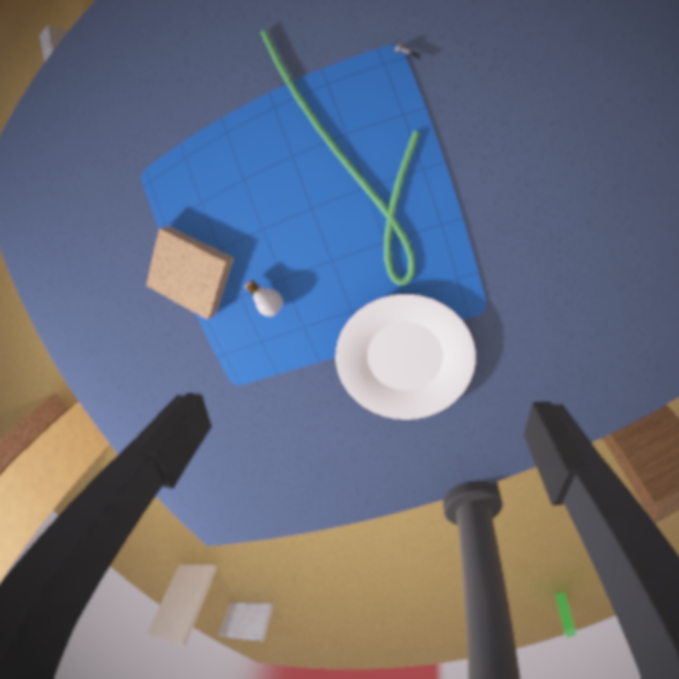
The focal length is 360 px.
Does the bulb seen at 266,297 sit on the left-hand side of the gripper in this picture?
Yes.

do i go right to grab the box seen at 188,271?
No.

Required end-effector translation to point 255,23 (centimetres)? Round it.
14 cm to the left, 26 cm up, 29 cm forward.

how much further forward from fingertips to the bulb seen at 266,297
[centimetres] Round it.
25 cm.

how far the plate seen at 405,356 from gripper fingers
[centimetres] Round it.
30 cm.

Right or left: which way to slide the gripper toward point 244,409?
Left.

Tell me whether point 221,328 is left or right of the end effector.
Left.

